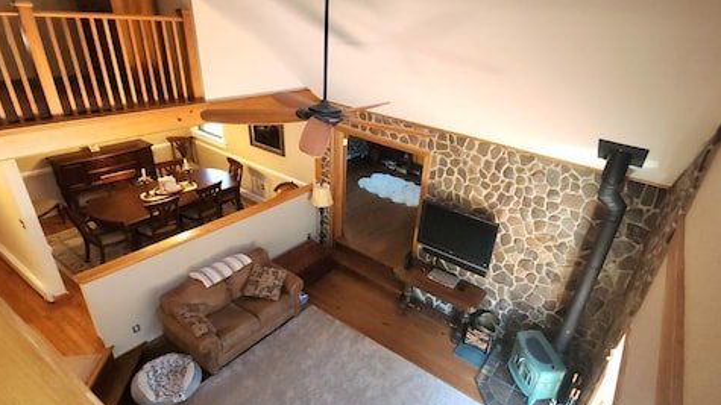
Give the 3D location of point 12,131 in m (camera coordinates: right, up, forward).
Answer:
(-2.85, 0.58, 3.66)

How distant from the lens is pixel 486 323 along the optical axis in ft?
15.9

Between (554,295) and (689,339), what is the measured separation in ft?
10.7

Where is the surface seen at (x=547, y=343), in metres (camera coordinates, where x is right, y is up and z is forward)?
(2.17, -1.63, 4.18)

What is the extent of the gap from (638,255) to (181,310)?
16.1 ft

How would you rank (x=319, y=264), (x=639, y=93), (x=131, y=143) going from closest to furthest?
1. (x=639, y=93)
2. (x=319, y=264)
3. (x=131, y=143)

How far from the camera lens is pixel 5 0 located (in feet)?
16.8

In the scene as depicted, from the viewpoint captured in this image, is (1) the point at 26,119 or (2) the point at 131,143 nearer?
(1) the point at 26,119

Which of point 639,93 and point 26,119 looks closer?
point 639,93

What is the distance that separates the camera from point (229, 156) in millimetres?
7992

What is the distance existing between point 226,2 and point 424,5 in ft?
8.25

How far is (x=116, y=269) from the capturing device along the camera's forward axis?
4.32 metres

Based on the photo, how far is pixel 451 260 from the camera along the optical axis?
16.2ft

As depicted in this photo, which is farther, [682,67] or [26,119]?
[26,119]

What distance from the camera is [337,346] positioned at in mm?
4870

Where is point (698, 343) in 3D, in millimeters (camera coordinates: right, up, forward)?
(1148, -477, 1159)

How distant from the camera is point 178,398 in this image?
4156 millimetres

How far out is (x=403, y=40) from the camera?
2.98 metres

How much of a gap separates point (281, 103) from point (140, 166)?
6261mm

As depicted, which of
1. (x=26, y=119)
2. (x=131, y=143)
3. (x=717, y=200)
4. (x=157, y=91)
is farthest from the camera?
(x=131, y=143)

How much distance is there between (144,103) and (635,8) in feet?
14.5

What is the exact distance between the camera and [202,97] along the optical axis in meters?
4.72

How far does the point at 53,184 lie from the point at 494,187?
24.9ft
